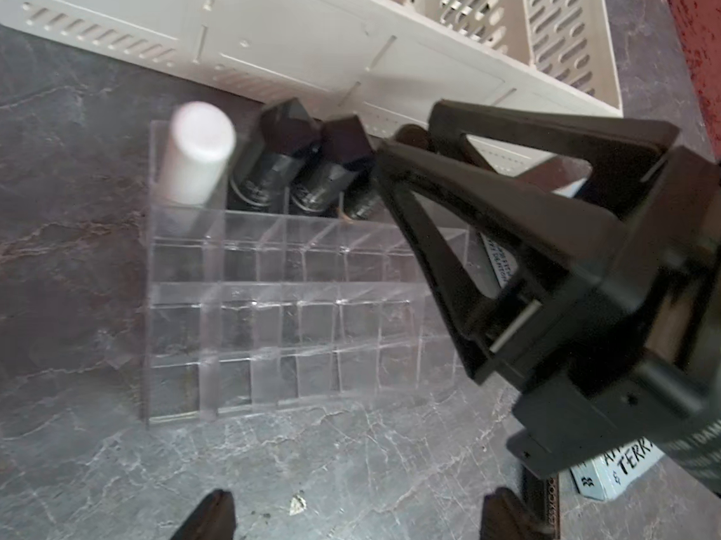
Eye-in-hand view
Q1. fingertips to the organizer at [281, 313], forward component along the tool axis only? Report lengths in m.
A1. 0.126 meters

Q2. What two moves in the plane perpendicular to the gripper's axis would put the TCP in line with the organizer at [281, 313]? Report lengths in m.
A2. left by 0.040 meters / down by 0.032 meters

